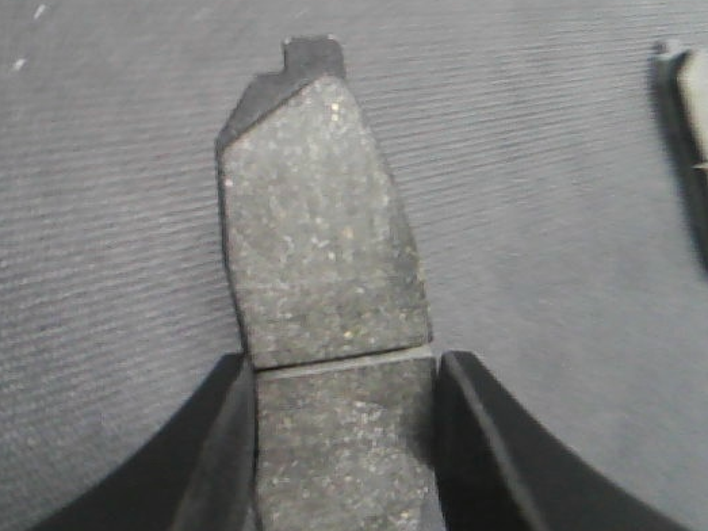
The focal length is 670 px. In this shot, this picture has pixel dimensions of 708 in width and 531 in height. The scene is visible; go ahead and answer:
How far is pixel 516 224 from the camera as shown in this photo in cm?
25.4

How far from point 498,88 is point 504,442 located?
0.196 m

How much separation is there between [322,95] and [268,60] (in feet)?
0.328

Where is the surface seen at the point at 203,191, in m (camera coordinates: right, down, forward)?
(-0.042, -0.021, 0.187)

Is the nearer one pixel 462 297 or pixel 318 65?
pixel 318 65

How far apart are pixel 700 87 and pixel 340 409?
0.885 ft

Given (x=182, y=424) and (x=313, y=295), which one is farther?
(x=313, y=295)

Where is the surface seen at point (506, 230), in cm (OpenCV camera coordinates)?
(5.7, -1.3, 25.1)

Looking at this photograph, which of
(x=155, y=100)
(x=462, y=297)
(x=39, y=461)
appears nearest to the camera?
(x=39, y=461)

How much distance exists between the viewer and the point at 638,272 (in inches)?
11.37

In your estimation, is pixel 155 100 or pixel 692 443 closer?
pixel 155 100

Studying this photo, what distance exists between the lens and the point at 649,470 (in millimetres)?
281

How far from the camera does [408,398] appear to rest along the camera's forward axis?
0.391ft

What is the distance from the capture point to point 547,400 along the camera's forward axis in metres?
0.254

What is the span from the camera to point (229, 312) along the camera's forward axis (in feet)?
0.629

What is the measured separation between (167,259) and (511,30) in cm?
16.9

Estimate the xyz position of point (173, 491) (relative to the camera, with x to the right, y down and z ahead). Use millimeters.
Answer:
(-20, 25, 77)

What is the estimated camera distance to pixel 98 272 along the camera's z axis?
17.0 cm

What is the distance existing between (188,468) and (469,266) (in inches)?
6.74

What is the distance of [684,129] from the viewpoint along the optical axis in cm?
29.8

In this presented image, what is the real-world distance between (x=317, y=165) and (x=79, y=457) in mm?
102

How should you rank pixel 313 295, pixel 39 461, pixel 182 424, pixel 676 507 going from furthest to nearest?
pixel 676 507 > pixel 39 461 > pixel 313 295 > pixel 182 424

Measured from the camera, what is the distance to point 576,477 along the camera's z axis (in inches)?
3.14
